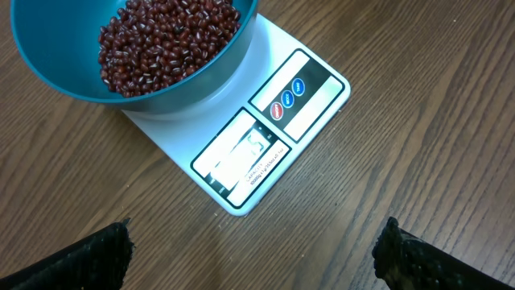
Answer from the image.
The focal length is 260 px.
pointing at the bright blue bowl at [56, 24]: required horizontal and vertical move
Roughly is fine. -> left by 15 centimeters, then up by 7 centimeters
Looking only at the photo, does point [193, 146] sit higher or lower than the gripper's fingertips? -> higher
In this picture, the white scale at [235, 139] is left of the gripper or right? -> left
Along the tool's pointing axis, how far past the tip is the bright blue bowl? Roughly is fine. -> approximately 14 centimeters
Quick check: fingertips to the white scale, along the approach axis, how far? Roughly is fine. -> approximately 13 centimeters
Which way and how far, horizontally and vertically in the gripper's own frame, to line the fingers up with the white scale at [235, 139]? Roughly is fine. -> left by 2 centimeters, then down by 2 centimeters
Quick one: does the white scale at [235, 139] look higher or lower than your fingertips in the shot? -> higher
